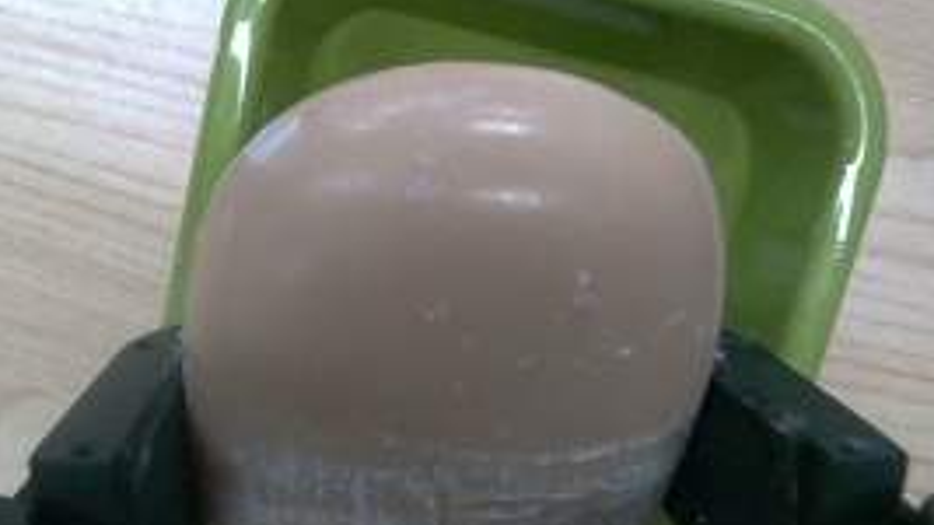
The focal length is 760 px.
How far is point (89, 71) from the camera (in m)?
0.135
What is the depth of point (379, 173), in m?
0.068
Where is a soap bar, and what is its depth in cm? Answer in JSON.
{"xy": [456, 292], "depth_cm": 7.1}
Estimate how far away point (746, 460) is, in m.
0.080
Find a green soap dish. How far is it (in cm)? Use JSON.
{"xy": [697, 40], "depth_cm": 10.2}
